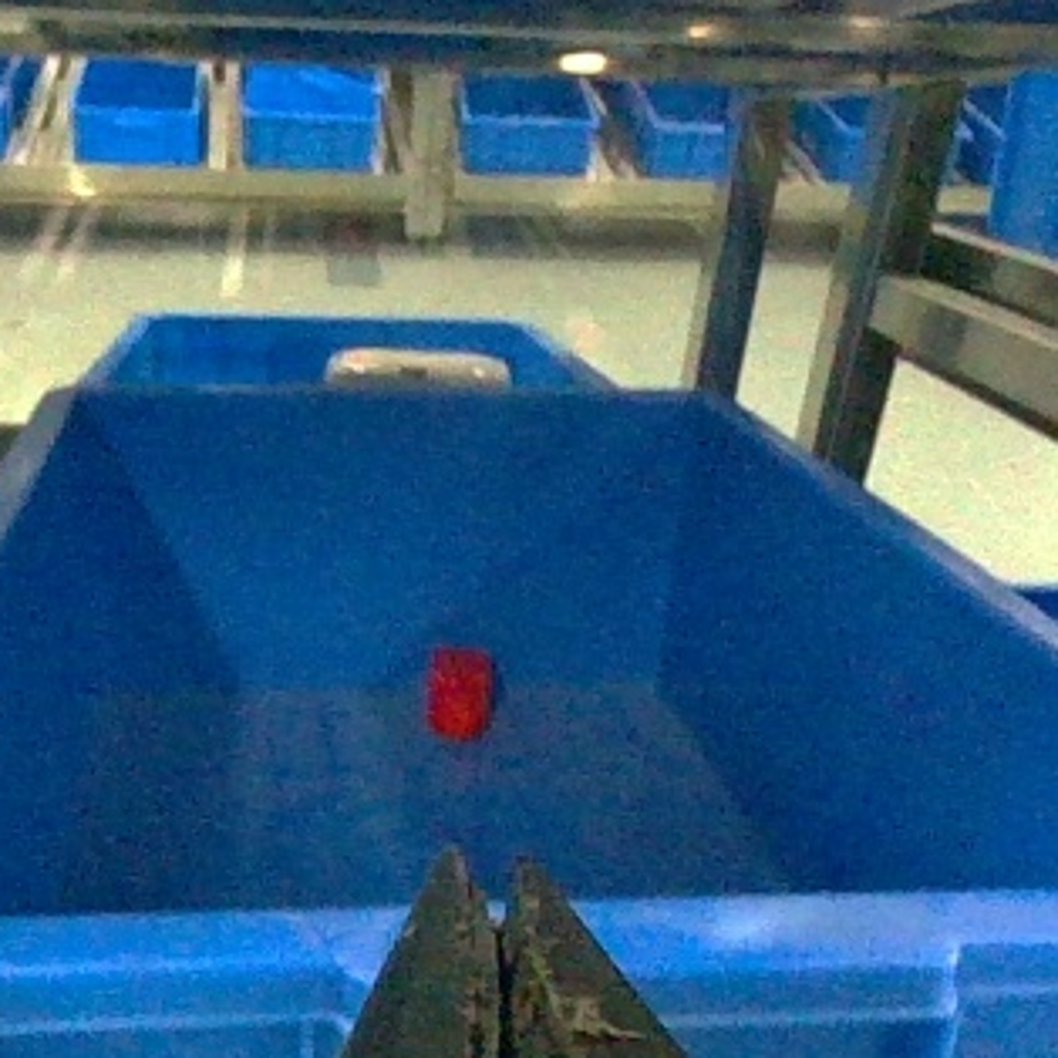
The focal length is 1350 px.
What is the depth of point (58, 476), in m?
0.607
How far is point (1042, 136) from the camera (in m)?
1.093
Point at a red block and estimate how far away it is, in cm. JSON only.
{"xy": [459, 695], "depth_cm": 70.3}
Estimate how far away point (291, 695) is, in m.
0.747
